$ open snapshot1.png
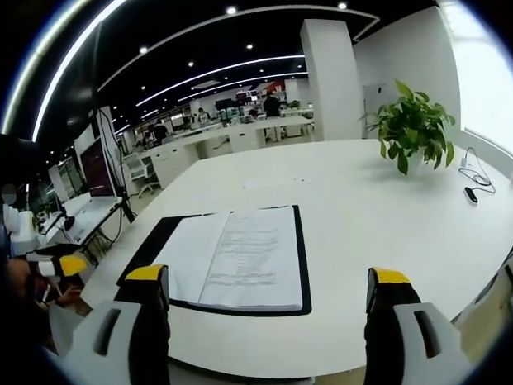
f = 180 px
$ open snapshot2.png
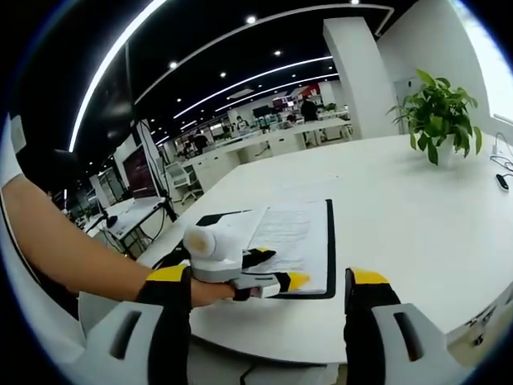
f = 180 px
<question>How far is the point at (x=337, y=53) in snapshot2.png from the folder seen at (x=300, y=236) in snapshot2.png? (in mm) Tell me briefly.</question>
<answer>Just about 3084 millimetres.</answer>
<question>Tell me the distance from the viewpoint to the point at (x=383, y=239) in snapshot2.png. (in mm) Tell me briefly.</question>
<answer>Somewhere near 276 millimetres.</answer>
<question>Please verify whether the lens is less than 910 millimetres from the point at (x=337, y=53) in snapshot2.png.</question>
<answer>No</answer>
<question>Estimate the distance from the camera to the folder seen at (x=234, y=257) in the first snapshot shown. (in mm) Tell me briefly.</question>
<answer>About 355 millimetres from the camera.</answer>
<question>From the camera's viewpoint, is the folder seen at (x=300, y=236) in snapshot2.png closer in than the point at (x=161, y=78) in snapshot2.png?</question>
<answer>Yes</answer>
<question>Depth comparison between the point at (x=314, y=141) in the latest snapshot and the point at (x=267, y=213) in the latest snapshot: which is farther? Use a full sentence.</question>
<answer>My answer is the point at (x=314, y=141) in the latest snapshot.</answer>
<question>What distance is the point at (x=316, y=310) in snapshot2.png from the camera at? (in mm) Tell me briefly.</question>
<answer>212 millimetres from the camera.</answer>
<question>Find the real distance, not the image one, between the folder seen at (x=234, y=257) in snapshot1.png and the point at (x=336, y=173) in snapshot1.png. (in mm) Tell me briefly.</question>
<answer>About 511 millimetres.</answer>
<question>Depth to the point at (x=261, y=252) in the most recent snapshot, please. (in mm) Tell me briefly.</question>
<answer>About 326 millimetres.</answer>
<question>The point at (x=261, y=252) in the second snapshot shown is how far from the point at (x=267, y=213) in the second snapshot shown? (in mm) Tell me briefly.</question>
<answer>~207 millimetres</answer>
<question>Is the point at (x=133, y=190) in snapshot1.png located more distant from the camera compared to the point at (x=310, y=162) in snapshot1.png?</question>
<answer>Yes</answer>
